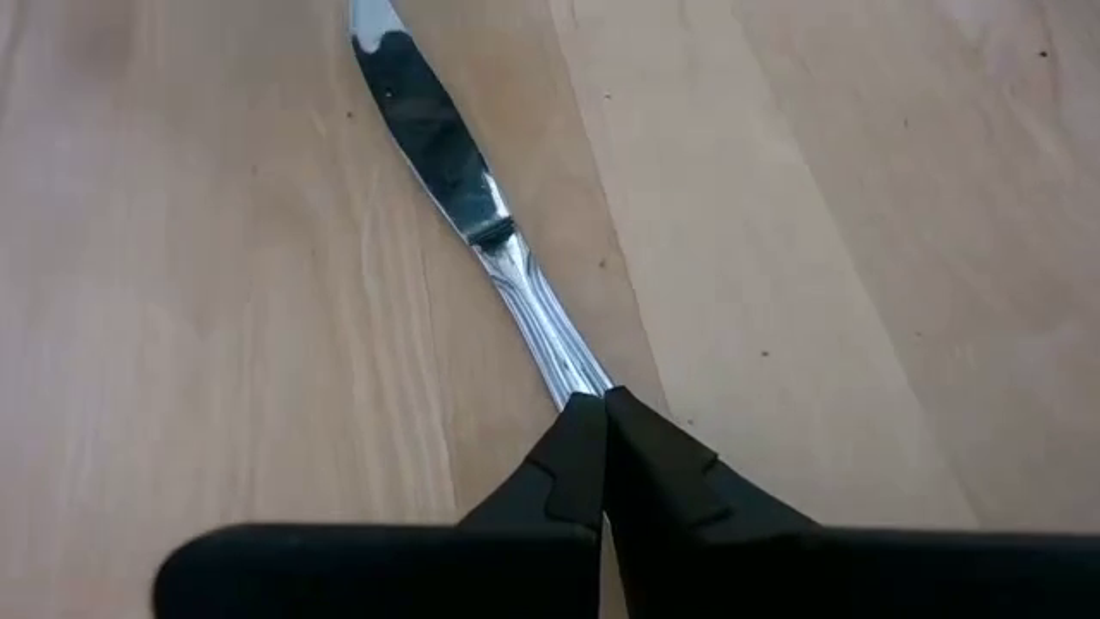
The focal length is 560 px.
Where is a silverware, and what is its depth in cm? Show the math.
Location: (421, 117)
Edge pixels: (445, 215), (497, 185)
Size in the image = √((497 - 445)² + (215 - 185)²) = 60 px
Actual size ≈ 1.3 cm
Depth = focal length · actual size / size in the image = 560 · 1.3 / 60 = 12.1 cm
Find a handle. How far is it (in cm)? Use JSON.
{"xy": [574, 375], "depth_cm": 10.8}
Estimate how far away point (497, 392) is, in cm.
11.1
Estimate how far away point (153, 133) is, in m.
0.133
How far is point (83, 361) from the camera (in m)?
0.115
